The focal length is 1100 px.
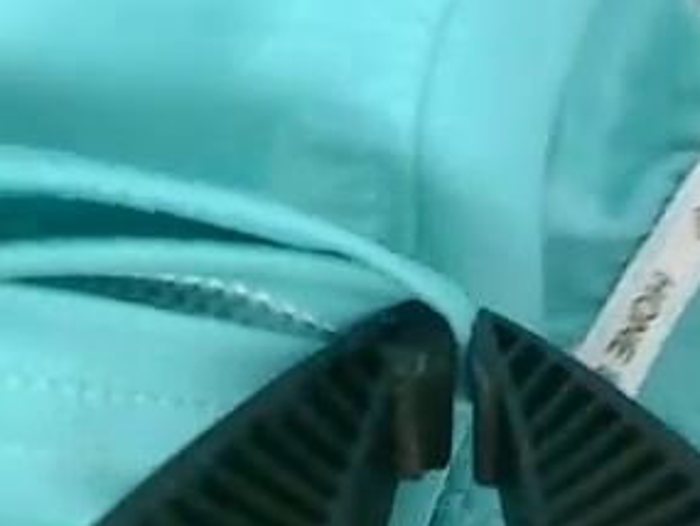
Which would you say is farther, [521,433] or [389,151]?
[389,151]

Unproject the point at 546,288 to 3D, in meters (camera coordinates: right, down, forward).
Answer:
(0.027, 0.004, 0.151)

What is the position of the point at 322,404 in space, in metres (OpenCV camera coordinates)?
(-0.003, 0.014, 0.114)

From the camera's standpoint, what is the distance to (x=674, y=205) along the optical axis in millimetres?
151

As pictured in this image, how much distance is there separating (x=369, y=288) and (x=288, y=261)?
0.01 metres

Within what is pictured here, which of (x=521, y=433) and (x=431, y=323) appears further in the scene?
(x=431, y=323)

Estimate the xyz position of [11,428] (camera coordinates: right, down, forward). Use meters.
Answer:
(-0.037, 0.018, 0.133)

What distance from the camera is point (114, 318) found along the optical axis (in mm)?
130

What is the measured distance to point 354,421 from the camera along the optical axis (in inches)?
4.45

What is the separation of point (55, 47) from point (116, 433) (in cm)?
4.5

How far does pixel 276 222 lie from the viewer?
0.419ft

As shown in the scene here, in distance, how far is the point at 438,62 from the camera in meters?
0.14

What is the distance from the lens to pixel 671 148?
15.1 cm

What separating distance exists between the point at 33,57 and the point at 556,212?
0.07 metres

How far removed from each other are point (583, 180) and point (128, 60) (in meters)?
0.06

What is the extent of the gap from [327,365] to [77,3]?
54 mm

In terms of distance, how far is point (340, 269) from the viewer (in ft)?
0.43

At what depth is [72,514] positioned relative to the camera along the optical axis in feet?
0.44

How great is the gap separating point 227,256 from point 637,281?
5.8 cm

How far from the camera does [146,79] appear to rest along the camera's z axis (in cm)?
13.8
